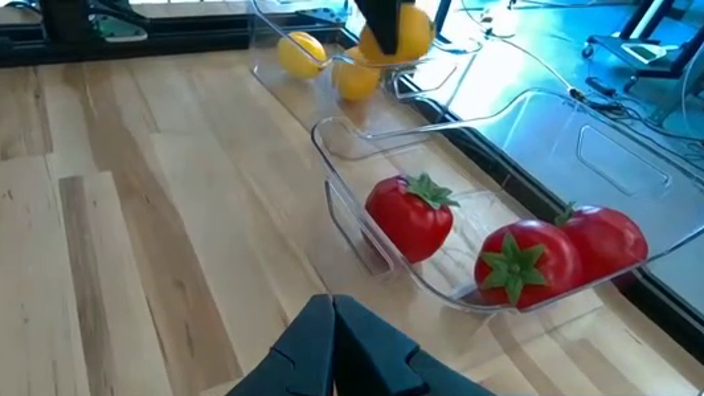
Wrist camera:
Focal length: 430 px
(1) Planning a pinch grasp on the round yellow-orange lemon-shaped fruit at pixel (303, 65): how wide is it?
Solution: 6.1 centimetres
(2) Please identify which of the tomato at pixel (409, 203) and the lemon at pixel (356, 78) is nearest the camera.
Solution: the tomato
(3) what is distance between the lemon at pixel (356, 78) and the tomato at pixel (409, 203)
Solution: 25.2 centimetres
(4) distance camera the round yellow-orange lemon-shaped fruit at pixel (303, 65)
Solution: 53.4 centimetres
